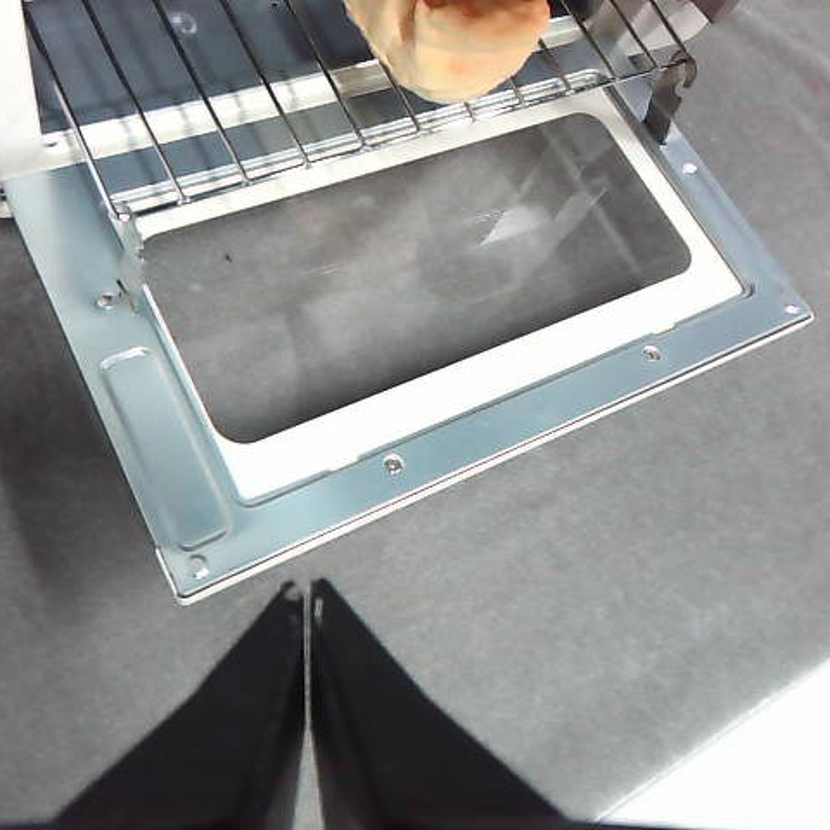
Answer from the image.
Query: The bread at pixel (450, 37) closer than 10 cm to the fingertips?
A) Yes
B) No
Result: B) No
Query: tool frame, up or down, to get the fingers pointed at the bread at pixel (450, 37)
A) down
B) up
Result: B) up
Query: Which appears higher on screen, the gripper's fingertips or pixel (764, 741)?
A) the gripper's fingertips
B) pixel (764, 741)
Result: A) the gripper's fingertips
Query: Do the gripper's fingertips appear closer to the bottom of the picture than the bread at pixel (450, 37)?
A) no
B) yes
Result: B) yes
